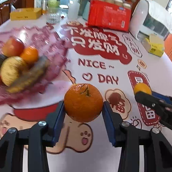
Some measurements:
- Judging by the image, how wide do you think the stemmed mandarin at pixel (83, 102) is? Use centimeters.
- about 4 centimeters
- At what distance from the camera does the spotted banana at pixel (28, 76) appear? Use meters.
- about 0.18 meters
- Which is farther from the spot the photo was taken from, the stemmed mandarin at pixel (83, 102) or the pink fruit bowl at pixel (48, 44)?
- the pink fruit bowl
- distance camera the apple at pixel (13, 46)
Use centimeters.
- about 23 centimeters
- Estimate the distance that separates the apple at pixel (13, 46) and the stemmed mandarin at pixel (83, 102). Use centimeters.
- about 25 centimeters
